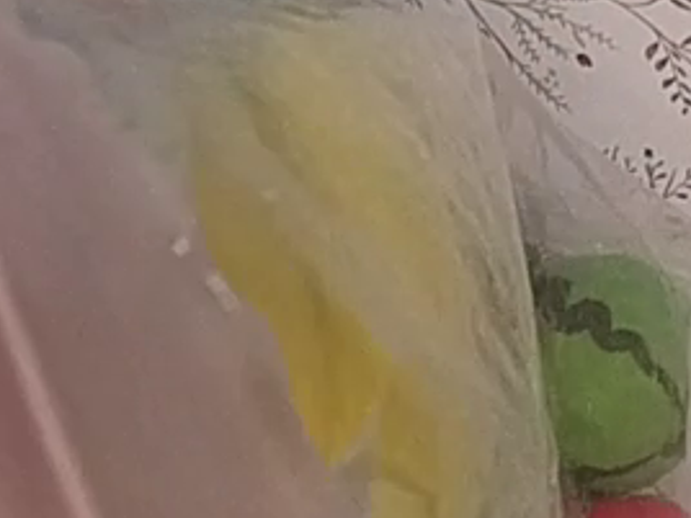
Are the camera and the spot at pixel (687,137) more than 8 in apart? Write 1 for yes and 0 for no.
1
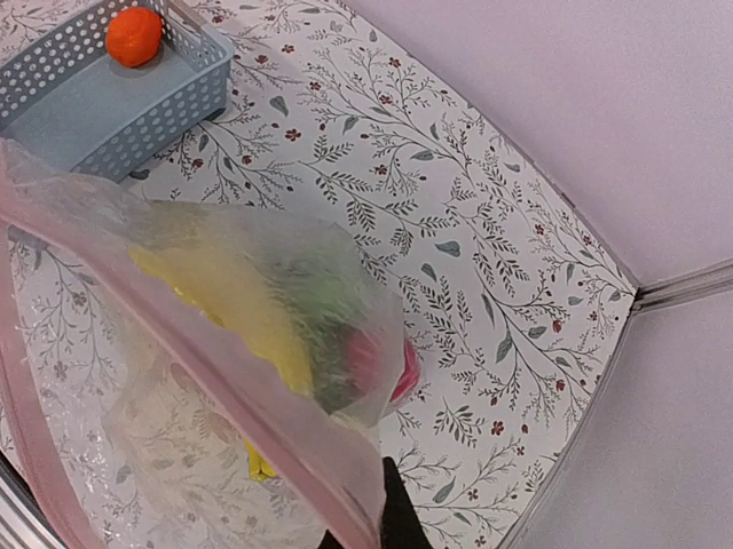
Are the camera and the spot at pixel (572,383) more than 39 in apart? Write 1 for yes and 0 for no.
0
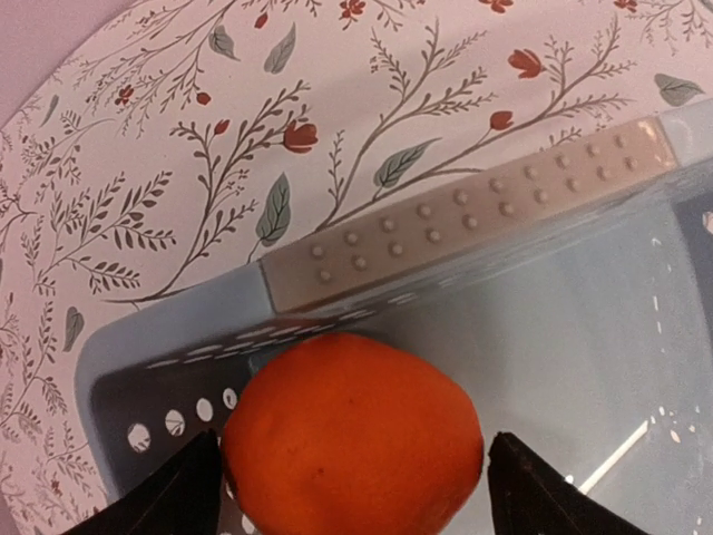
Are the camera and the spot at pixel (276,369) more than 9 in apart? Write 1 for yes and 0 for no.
0
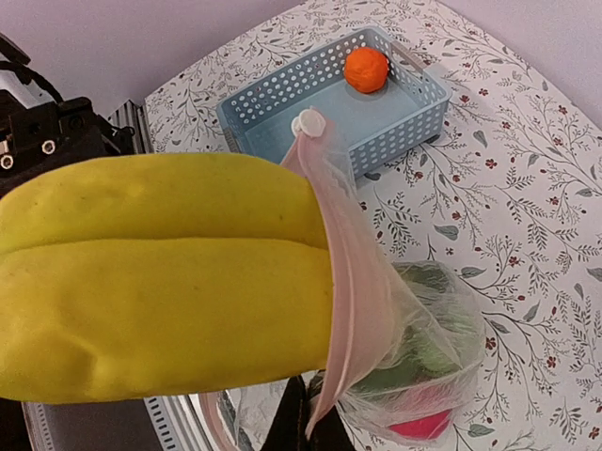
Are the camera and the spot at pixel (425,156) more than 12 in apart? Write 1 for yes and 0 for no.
1
